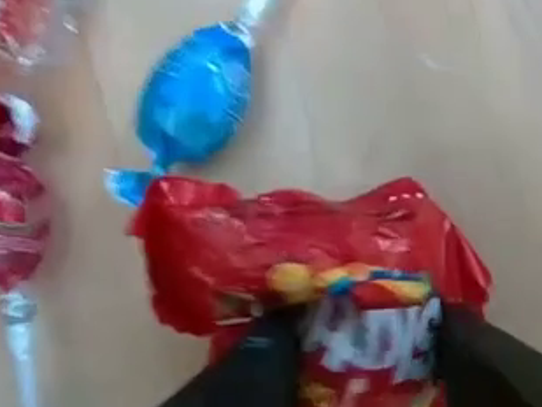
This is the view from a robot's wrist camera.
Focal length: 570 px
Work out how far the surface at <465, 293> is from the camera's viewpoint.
It's about 0.090 m away.
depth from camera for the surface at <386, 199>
Estimated at 0.094 m.
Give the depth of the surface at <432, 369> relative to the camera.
Estimated at 0.088 m.
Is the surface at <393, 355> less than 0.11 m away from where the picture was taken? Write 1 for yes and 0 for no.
1
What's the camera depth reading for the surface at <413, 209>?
Roughly 0.092 m.
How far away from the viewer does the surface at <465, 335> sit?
Estimated at 0.087 m.
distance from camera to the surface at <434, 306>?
Roughly 0.088 m.
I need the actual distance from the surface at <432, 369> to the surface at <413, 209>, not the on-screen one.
Roughly 0.026 m.
